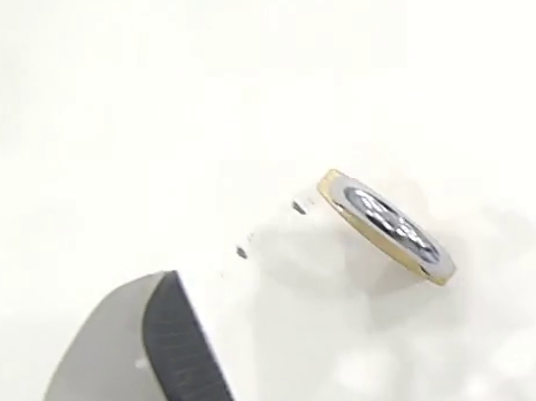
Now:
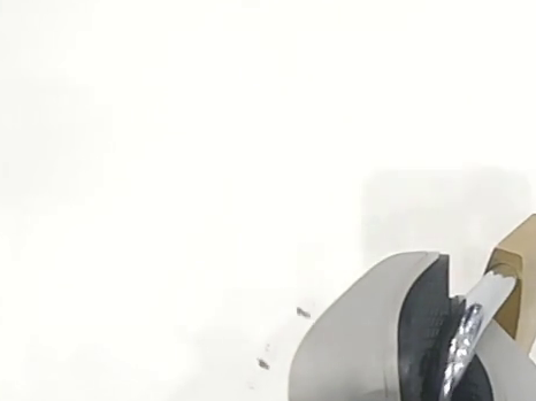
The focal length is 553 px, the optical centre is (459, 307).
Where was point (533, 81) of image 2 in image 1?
out of view
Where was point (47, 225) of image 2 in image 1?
[34, 44]
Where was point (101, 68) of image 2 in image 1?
out of view
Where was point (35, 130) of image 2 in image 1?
out of view
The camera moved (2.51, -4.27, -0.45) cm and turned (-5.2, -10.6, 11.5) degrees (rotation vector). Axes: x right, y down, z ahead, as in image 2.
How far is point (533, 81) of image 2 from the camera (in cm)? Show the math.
Same point in image 1: out of view, so can't triangulate
Depth ~ 17.0 cm
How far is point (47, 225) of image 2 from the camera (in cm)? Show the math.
Same point in image 1: (34, 44)
Lens distortion: too large to triangulate
Depth ~ 17.8 cm
